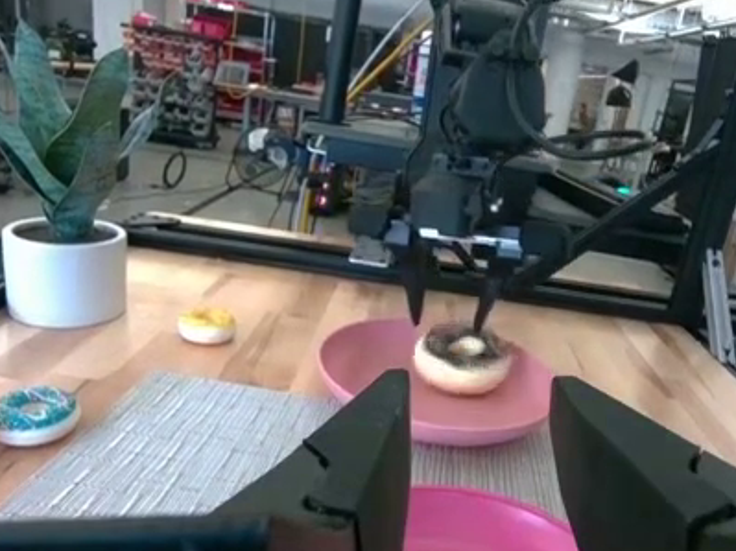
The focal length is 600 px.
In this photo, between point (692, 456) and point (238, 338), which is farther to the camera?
point (238, 338)

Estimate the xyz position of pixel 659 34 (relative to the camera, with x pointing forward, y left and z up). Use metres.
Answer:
(3.668, -1.866, 1.551)

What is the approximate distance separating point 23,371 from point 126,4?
4552 millimetres

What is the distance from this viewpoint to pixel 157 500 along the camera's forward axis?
0.333 metres

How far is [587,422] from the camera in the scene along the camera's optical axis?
0.084m

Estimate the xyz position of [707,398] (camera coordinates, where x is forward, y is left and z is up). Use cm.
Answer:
(48.3, -29.3, -10.7)

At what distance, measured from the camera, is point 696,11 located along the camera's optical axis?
11.708 feet

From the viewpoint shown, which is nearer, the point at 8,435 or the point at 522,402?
the point at 8,435

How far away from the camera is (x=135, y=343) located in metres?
0.487

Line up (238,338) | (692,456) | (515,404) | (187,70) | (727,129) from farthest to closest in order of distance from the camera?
(187,70), (727,129), (238,338), (515,404), (692,456)

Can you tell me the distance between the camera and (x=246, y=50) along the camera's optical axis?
4.385m

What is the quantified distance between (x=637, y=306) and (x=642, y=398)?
22.5 centimetres

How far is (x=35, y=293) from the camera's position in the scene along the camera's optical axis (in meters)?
0.491

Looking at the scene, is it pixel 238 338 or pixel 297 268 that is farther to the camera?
pixel 297 268

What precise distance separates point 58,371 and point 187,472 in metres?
0.146

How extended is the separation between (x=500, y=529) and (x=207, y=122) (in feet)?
14.342

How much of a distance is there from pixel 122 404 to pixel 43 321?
0.446 feet

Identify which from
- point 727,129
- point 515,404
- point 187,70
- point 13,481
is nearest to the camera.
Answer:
point 13,481

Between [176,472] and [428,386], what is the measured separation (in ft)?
0.634

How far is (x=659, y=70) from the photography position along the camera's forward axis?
3.712m

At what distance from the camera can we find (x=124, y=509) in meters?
0.324

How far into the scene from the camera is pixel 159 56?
4.218 metres

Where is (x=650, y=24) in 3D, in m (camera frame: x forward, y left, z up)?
(3.680, -1.809, 1.611)
